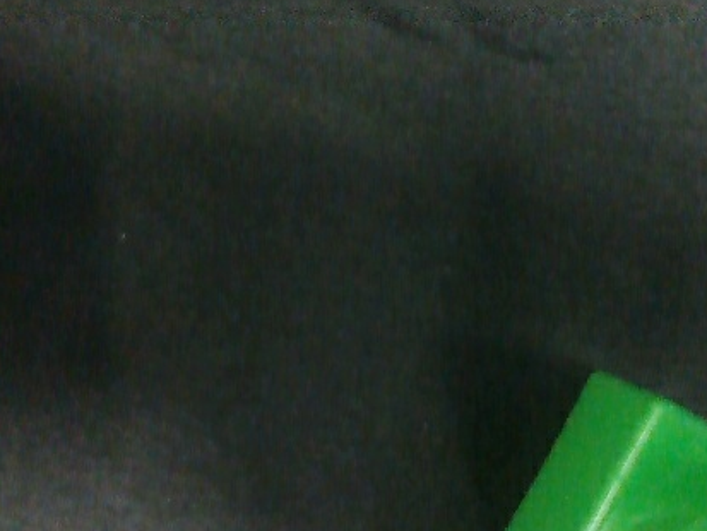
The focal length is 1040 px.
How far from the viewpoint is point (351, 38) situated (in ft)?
0.485

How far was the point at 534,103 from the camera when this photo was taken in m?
0.146

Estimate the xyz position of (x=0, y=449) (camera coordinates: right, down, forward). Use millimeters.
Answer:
(-50, 26, 149)

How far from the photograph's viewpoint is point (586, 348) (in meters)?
0.145

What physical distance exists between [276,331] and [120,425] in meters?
0.026

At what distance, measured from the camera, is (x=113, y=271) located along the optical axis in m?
0.148

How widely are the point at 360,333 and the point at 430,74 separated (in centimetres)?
3.8

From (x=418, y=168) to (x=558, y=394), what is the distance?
0.037m

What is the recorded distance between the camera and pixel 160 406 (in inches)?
5.81

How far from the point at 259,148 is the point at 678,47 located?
0.060 metres

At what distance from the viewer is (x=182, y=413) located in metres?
0.147

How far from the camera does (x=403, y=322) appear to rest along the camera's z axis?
0.480 ft

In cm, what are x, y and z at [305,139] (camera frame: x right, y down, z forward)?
(-0.7, -1.8, 14.8)

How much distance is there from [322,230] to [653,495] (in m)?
0.061

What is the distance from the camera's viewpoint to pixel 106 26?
0.149 metres

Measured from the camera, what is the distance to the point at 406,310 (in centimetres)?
14.6

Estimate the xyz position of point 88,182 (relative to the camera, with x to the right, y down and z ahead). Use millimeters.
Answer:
(-37, -12, 149)

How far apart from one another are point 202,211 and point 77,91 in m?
0.024
